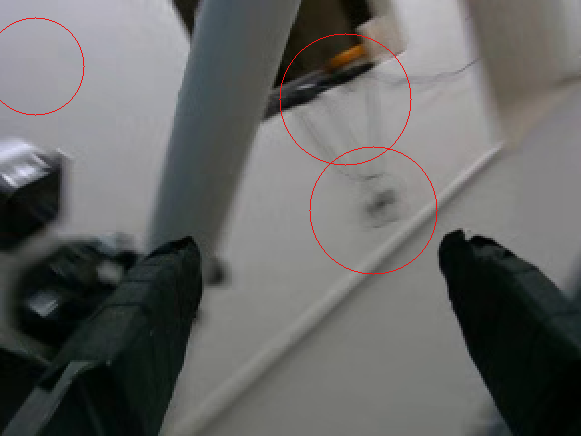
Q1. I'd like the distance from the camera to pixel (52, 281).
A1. 19.9 centimetres

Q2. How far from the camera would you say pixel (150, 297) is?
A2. 7.2 centimetres

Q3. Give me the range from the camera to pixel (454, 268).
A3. 9.6 centimetres

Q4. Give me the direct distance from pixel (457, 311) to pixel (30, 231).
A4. 22.6 centimetres

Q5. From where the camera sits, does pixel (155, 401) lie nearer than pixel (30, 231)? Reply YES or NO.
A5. YES

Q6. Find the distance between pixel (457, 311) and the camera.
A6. 9.7 centimetres

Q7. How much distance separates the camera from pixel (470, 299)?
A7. 8.8 centimetres

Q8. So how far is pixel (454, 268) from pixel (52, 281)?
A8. 20.5 centimetres

